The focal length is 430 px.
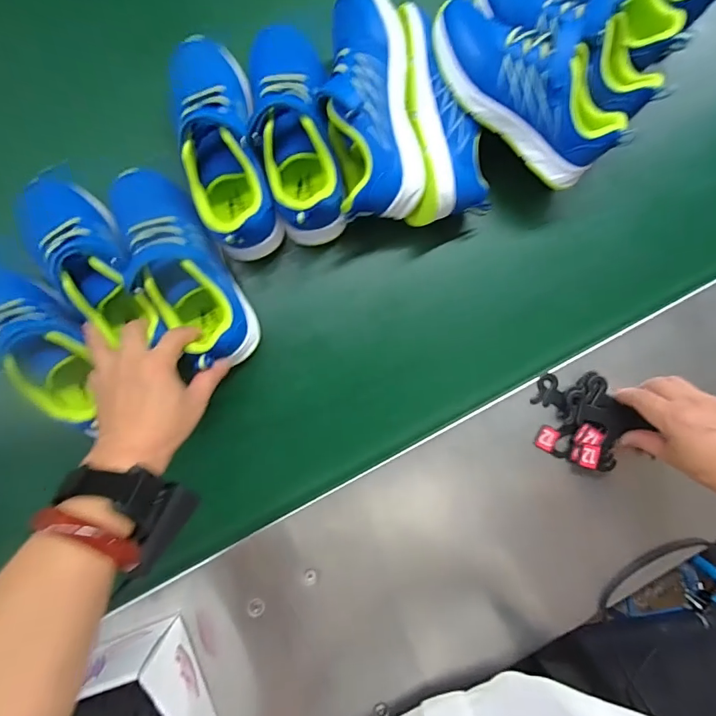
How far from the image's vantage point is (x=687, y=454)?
1.219ft

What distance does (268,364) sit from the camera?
45.2 centimetres

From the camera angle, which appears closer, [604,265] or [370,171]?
[370,171]

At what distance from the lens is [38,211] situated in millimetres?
420

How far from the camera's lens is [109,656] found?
14.14 inches

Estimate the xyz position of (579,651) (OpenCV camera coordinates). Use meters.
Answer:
(0.258, 0.342, 0.504)

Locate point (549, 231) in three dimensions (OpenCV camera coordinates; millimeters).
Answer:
(212, -140, 480)

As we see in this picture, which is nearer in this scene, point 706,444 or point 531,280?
point 706,444

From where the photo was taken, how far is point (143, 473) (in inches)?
11.92

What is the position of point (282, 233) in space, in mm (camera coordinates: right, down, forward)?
(-78, -128, 444)

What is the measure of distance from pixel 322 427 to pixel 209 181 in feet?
0.890

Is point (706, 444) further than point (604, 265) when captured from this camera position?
No

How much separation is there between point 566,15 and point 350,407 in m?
0.432

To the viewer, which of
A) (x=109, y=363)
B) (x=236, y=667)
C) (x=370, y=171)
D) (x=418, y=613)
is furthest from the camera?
(x=418, y=613)

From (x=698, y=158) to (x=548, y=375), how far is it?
1.044 feet

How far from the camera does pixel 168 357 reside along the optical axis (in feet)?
1.142

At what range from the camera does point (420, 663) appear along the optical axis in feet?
1.532

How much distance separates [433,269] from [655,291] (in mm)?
261

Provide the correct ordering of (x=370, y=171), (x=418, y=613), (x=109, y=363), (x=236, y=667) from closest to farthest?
(x=109, y=363) → (x=370, y=171) → (x=236, y=667) → (x=418, y=613)

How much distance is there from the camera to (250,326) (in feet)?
1.433

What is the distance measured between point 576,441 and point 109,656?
467 millimetres

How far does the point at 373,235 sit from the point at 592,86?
252 mm

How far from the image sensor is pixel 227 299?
397mm
